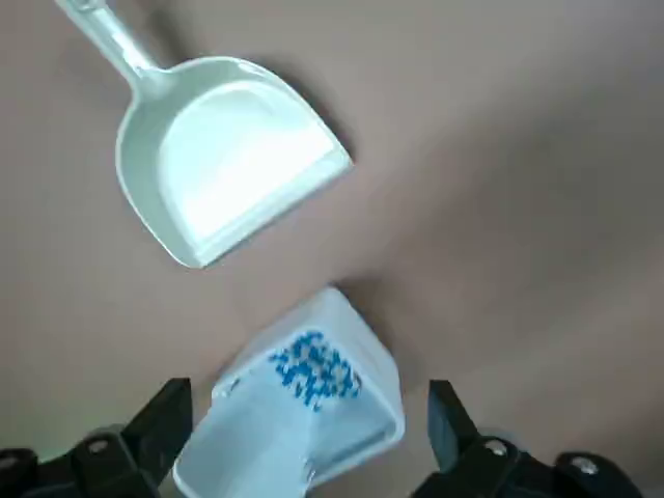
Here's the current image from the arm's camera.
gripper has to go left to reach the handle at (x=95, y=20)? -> yes
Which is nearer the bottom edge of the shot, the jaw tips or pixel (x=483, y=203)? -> the jaw tips
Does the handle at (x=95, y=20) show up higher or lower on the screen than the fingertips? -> higher
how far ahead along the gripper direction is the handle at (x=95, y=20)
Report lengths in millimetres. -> 229 mm
